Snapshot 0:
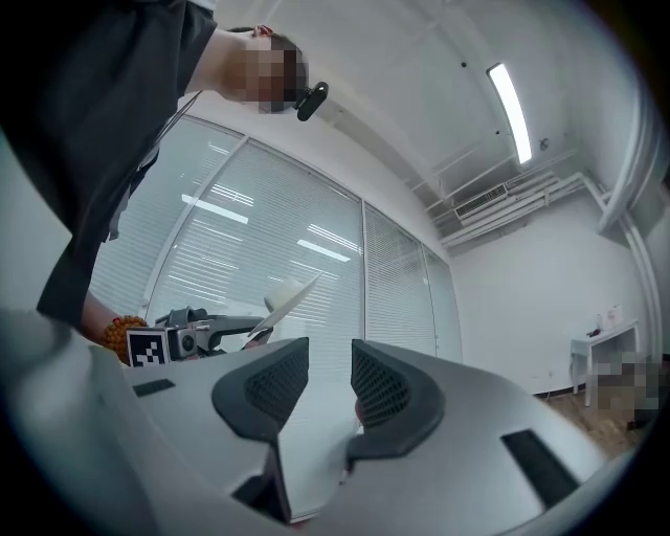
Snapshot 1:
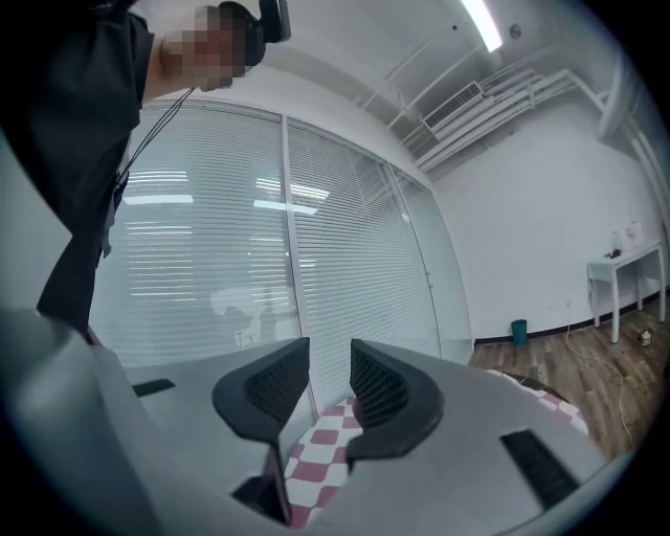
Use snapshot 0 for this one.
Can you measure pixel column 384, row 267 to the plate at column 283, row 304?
3.9 ft

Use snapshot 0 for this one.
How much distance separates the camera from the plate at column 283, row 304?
0.6 ft

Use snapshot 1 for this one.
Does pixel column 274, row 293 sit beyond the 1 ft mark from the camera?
Yes

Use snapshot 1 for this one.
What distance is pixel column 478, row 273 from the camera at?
5.6 ft

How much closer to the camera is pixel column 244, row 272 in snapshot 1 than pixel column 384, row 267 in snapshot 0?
2.4 ft

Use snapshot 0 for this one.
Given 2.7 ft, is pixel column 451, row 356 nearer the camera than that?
No

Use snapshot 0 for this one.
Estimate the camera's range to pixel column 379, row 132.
5.5 ft

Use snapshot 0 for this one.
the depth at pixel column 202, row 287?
1.8 ft

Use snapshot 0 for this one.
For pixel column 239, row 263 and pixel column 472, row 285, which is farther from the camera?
Pixel column 472, row 285

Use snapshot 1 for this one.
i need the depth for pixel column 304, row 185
2.5 ft

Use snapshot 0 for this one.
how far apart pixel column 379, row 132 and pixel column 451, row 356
10.1 ft

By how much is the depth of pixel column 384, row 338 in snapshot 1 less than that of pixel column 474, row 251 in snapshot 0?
5.1 ft

